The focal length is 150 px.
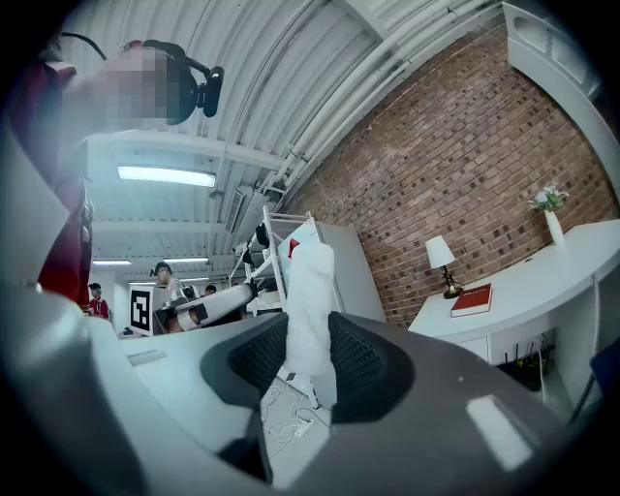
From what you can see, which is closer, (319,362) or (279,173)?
(319,362)

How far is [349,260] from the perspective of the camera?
42.18 inches

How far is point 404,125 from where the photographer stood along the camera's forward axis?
93.4 centimetres

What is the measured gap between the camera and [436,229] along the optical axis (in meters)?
0.858

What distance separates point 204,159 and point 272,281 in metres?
2.007

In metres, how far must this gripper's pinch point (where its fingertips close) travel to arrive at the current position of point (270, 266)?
1.476

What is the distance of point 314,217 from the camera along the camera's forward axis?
6.254ft

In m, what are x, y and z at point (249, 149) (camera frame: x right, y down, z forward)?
(-0.782, -1.237, 1.627)

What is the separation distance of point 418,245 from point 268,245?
1291 mm

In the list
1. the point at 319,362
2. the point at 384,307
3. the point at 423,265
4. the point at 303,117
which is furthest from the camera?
the point at 303,117

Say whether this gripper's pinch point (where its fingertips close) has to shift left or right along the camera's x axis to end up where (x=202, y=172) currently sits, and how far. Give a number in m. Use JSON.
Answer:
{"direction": "left", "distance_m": 1.215}

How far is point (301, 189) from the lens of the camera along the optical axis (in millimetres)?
2120

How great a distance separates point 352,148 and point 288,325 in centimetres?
177.0

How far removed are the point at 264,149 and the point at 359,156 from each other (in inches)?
49.64

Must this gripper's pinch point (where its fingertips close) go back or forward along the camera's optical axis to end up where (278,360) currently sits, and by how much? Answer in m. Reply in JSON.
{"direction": "back", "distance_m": 0.020}

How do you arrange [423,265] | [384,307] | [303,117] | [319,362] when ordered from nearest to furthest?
[319,362] → [423,265] → [384,307] → [303,117]

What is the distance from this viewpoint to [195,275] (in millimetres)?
4222

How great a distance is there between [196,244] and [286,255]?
3.798 meters

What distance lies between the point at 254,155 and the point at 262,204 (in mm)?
849

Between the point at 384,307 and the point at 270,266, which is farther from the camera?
the point at 270,266

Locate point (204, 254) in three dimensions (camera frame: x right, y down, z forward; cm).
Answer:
(-328.2, 29.6, 401.2)

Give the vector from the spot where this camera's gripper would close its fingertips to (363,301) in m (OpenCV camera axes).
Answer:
(0.398, 0.359, 0.878)

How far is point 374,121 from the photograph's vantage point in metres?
1.150

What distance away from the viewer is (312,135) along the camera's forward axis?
1.324m

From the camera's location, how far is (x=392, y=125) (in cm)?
101.6

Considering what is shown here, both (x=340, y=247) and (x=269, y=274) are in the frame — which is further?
(x=269, y=274)

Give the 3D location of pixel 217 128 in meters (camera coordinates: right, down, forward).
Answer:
(-1.080, -1.367, 1.273)
